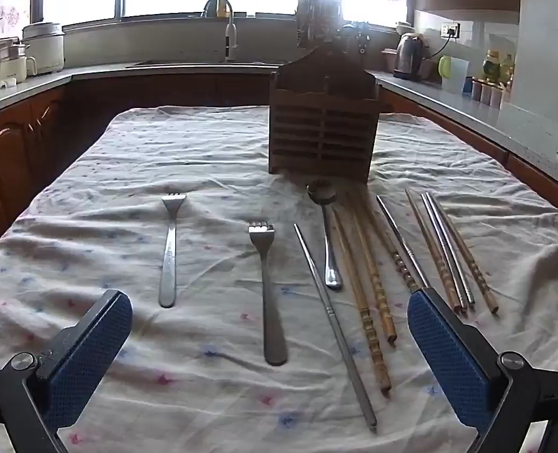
### Pixel (75,390) and pixel (19,59): distance (cm)? No need to be exact. Answer in JSON.
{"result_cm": 171}

### Which of pixel (276,418) and pixel (312,101) is at the front, depth-wise? Answer in JSON.
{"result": "pixel (276,418)"}

### So how far away from us is pixel (230,246) in this picture (cm)? No need to be exact. Answer in JSON.
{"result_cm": 31}

### From the camera, how far is pixel (523,49) (cm)? No need to be exact. Answer in JSON.
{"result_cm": 78}

### how far is pixel (61,162) from pixel (312,101) in real life
[cm] No need to be exact. Answer in JSON.
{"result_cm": 136}

### How far apart are pixel (276,418) and pixel (523,49) in real space, point to point (cm)? No need to be exact. Answer in JSON.
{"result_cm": 124}

### How far away from the viewer does pixel (75,390) sit (cm)? No need to be exact. Answer in JSON.
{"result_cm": 7}

